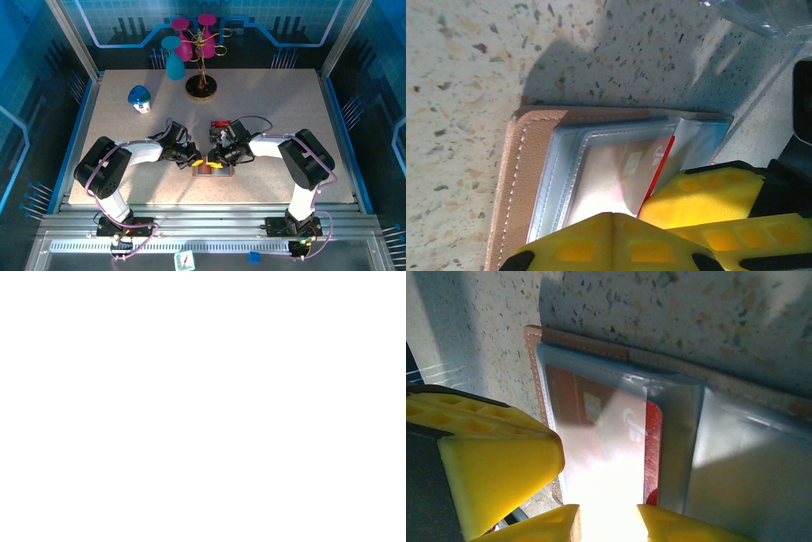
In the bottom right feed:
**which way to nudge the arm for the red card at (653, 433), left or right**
right

